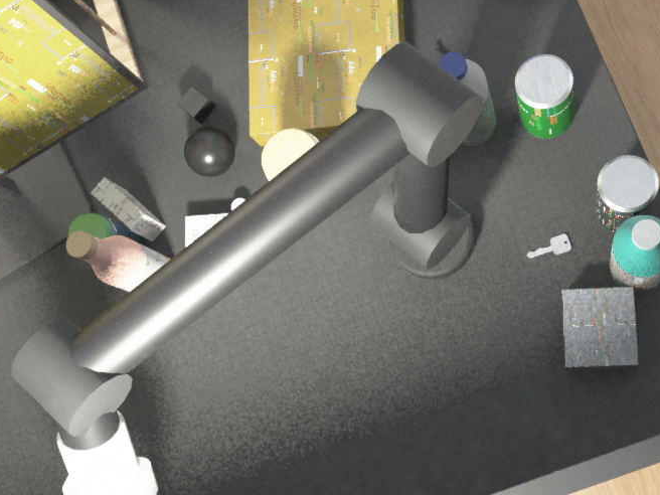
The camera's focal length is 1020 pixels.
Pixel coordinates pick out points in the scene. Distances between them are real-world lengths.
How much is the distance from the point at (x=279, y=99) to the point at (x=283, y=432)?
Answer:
approximately 1.4 ft
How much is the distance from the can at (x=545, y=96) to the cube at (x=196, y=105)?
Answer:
approximately 1.5 ft
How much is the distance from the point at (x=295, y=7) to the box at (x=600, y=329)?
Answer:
approximately 1.9 ft
